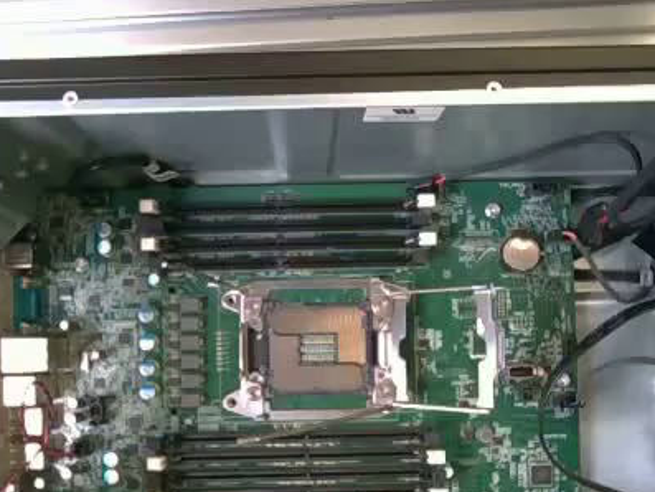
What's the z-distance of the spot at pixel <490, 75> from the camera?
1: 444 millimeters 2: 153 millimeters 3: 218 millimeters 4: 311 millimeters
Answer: 3
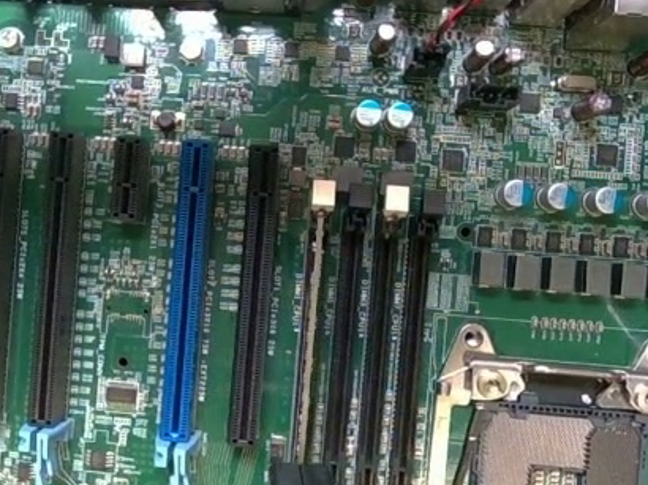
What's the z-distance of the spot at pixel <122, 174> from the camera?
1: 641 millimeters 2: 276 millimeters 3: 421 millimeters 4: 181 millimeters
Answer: 4
